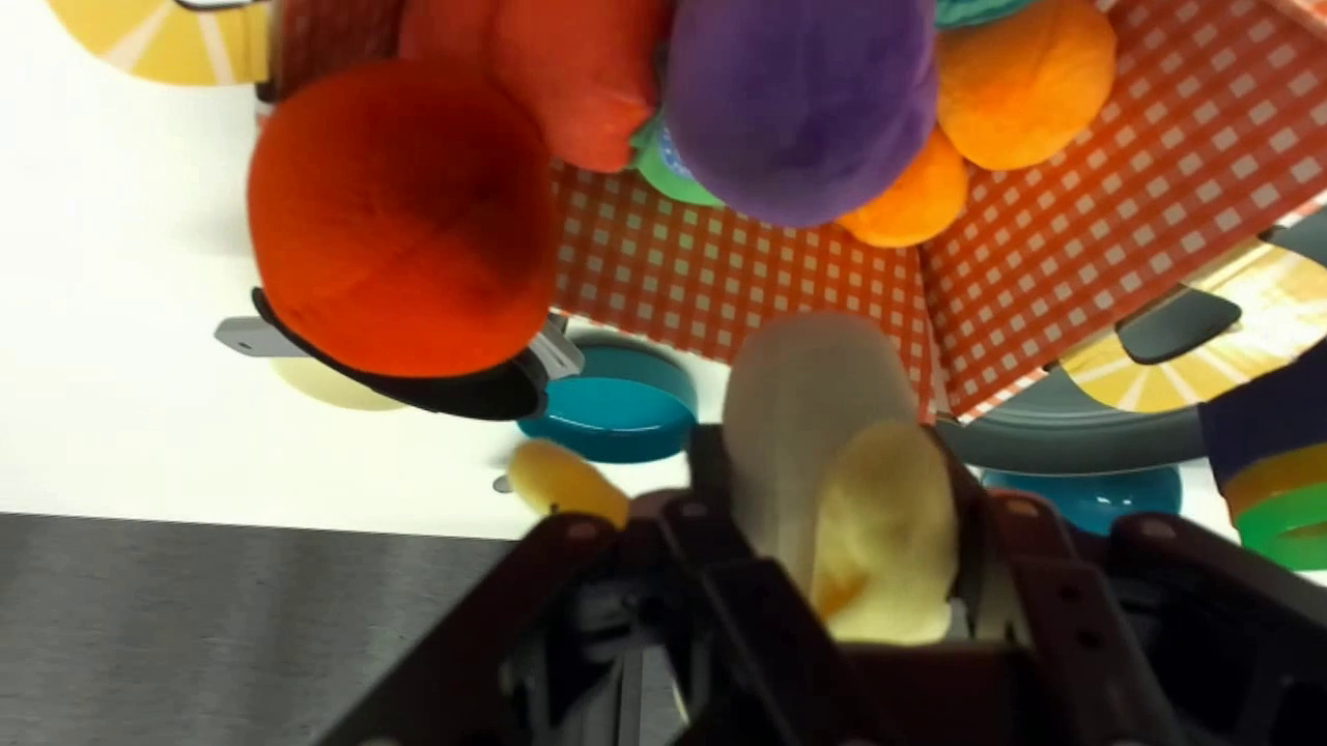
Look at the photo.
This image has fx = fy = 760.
Grasp planning: width of the large red-orange plush?
A) 2.9 inches
B) 4.2 inches

A

I'm trying to tell which is farther from the camera, the pale yellow plush toy at 892,539 or the teal pan at 613,408.
A) the pale yellow plush toy
B) the teal pan

B

Which object, the black pan at 473,393 or the grey round dish, has more distance to the camera?
A) the grey round dish
B) the black pan

A

Give me the depth of the basket.
A) 1.9 inches
B) 4.3 inches
C) 9.4 inches

C

Please give distance of the large red-orange plush at 404,217 from the black pan at 473,393.
A) 13.0 inches
B) 4.1 inches
C) 7.3 inches
D) 2.3 inches

C

Quick one: depth of the large red-orange plush?
A) 4.0 inches
B) 7.0 inches

B

